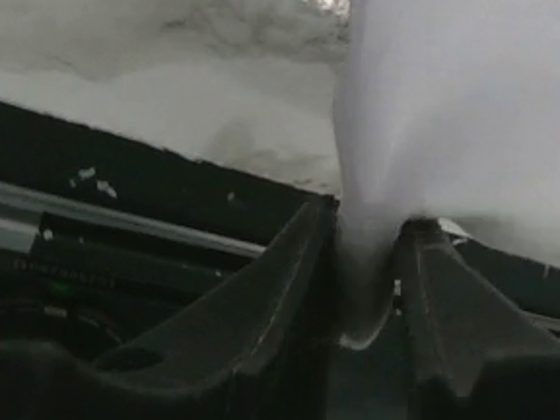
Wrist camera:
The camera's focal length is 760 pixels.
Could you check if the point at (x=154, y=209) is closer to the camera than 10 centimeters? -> no
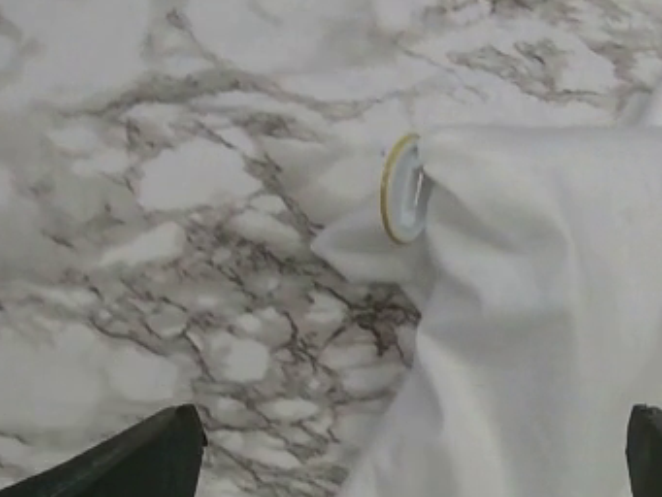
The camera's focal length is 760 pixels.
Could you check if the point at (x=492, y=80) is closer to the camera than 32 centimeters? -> no
